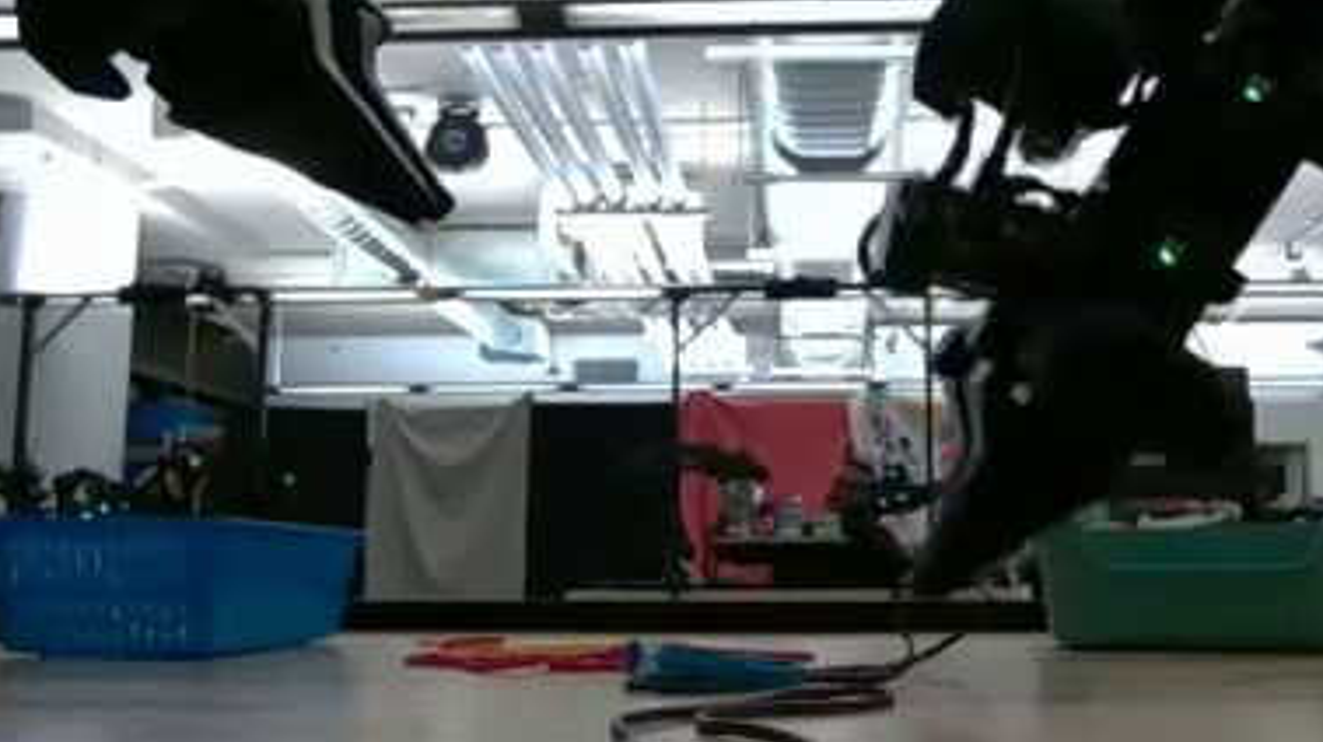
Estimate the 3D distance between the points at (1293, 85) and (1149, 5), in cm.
5.3
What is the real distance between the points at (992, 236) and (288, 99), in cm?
22.7
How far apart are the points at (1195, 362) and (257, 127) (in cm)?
29.2
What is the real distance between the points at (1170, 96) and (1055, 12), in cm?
4.7
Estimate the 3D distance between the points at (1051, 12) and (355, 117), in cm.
23.0
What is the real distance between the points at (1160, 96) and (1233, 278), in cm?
6.6
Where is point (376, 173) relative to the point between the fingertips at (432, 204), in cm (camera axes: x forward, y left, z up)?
-2.3, 1.2, 0.5
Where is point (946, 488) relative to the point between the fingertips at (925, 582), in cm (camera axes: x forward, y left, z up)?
0.2, -0.8, 3.3
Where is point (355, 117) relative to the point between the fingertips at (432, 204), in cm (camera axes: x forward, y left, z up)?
-3.2, 1.5, 2.1
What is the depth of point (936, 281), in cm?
41.0
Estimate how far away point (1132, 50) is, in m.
0.38
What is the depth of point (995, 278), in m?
0.37
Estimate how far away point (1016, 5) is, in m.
0.38
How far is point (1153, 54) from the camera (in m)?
0.40
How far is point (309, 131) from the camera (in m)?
0.37
